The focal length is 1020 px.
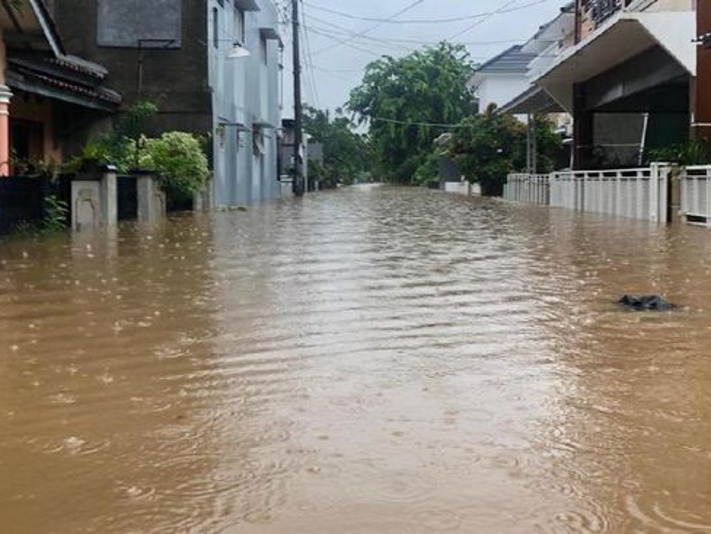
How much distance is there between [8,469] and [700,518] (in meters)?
2.65

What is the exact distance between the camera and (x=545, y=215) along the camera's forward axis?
27152 mm

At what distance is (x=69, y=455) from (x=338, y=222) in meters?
18.9

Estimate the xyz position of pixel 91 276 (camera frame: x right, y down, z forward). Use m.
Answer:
(-2.76, 0.10, 10.73)

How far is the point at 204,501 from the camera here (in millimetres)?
3748

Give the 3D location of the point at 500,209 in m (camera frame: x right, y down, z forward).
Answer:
(4.53, -1.80, 32.00)

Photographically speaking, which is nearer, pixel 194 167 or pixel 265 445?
pixel 265 445

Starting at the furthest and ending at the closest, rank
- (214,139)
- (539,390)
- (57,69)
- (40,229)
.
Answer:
(214,139), (57,69), (40,229), (539,390)

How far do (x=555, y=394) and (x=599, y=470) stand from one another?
49.6 inches

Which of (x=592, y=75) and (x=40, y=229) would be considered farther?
(x=592, y=75)

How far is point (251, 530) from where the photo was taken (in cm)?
345

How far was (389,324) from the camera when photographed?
7631 mm

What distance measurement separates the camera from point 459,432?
15.1 ft

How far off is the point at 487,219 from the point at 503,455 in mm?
20486

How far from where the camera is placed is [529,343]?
22.3ft

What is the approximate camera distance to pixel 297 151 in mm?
54461

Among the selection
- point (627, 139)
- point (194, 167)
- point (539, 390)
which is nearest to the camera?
point (539, 390)

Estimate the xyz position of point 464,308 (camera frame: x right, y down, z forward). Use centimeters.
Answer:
(90, 34, 844)

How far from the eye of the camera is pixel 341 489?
12.7 ft

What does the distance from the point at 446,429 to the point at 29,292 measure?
5.85m

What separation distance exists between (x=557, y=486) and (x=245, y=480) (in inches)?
47.1

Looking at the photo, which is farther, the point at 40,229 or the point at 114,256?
the point at 40,229

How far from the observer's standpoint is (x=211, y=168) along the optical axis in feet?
108
